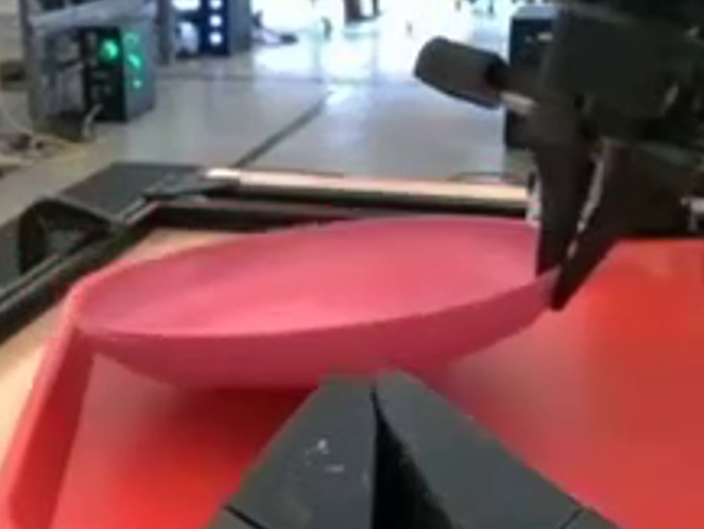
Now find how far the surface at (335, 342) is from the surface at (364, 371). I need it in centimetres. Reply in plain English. Going straight from the surface at (364, 371) to the surface at (335, 342) covers 2.2 centimeters.
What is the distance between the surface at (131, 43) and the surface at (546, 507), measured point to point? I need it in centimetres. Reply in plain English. A straight line from the surface at (131, 43) to the surface at (546, 507) would be 449.8 centimeters long.
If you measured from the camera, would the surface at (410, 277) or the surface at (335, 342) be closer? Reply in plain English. In the depth comparison of the surface at (410, 277) and the surface at (335, 342), the closer one is the surface at (335, 342).
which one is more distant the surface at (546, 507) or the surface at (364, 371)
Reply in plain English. Seen from the camera, of the surface at (546, 507) and the surface at (364, 371) the further one is the surface at (364, 371).
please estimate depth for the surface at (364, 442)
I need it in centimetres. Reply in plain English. Along the camera's viewing axis, the surface at (364, 442) is 8.8 centimeters out.
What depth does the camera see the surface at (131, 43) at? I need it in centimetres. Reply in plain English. The depth of the surface at (131, 43) is 437.0 centimeters.
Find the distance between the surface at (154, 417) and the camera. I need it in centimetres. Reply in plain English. In camera coordinates, the surface at (154, 417) has a depth of 50.5 centimeters.
